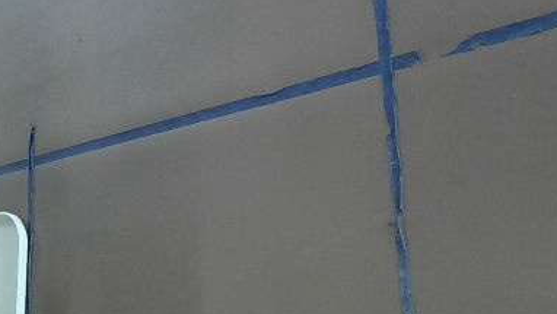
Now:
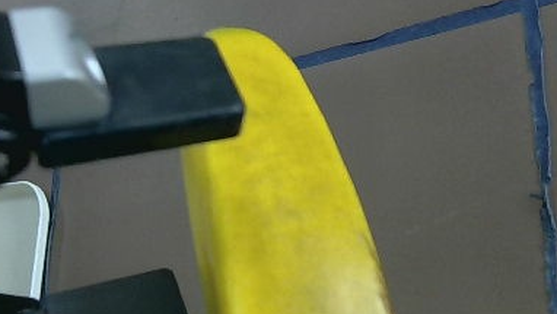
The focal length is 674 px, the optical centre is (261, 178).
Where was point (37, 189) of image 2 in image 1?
[14, 217]
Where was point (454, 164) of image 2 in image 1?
[335, 198]
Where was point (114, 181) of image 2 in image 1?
[78, 210]
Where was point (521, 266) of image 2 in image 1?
[383, 280]
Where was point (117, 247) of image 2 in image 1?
[84, 267]
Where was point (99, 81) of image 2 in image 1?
moved
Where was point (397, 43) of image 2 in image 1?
[291, 97]
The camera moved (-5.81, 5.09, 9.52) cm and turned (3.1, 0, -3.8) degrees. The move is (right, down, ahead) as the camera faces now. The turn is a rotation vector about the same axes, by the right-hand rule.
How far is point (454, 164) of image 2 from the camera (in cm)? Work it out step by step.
In image 1: (335, 198)
Lens distortion: small
Without the rotation = (335, 198) rotated by (-3.1, 0, 3.8) degrees = (333, 239)
Shift in x = 333 - 454 = -121 px
Pixels from centre = 333 - 261 = 72 px
Depth = (focal length × move right - pixels from centre × move ahead) / shift = (674 × (-5.81) - 72 × 9.52) / (-121) = (-3915.94 - 685.44) / (-121) = -4601.38 / (-121) = 38.0 cm
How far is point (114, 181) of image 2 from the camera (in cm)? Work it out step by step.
In image 1: (78, 210)
Lens distortion: small
Without the rotation = (78, 210) rotated by (-3.1, 0, 3.8) degrees = (74, 234)
Shift in y = 234 - 181 = 53 px
Pixels from centre = 234 - 178 = 56 px
Depth = (focal length × move down - pixels from centre × move ahead) / shift = (674 × 5.09 - 56 × 9.52) / 53 = (3430.66 - 533.12) / 53 = 2897.54 / 53 = 54.7 cm
